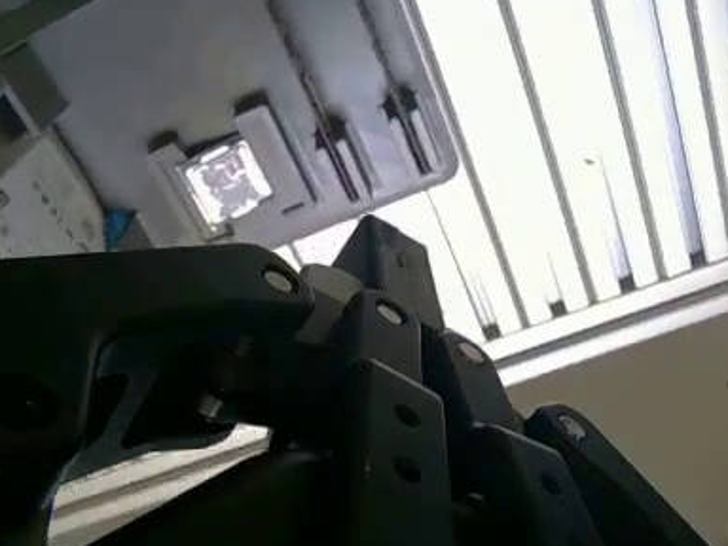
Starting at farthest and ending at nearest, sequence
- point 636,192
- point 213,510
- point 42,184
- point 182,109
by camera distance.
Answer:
point 636,192
point 182,109
point 42,184
point 213,510

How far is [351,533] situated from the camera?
6.9cm

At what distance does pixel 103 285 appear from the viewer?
92 mm

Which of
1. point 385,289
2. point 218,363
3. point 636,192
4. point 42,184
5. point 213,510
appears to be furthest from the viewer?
point 636,192

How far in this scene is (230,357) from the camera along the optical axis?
106mm

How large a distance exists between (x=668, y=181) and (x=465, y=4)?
14.1 centimetres

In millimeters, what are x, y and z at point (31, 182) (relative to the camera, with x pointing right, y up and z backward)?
(-142, 38, -319)

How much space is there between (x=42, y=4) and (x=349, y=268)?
0.18 meters

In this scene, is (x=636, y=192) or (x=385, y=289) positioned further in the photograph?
(x=636, y=192)

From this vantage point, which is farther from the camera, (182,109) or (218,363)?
(182,109)

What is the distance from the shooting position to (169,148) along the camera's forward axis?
1.151ft

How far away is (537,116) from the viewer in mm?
366

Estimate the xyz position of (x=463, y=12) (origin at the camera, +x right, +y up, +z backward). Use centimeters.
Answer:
(4.5, 11.8, -34.0)

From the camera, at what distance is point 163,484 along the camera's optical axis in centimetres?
47.7

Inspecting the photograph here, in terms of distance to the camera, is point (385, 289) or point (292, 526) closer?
point (292, 526)

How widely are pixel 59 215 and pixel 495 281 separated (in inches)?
8.86

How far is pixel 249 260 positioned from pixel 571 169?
299 mm

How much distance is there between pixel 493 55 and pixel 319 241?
0.417 ft

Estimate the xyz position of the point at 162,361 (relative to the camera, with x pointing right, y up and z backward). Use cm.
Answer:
(-2.6, -1.1, -9.7)

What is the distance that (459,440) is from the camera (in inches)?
4.10

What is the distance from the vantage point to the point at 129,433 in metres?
0.10

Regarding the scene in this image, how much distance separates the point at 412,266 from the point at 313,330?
0.129 feet

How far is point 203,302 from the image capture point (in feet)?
0.32
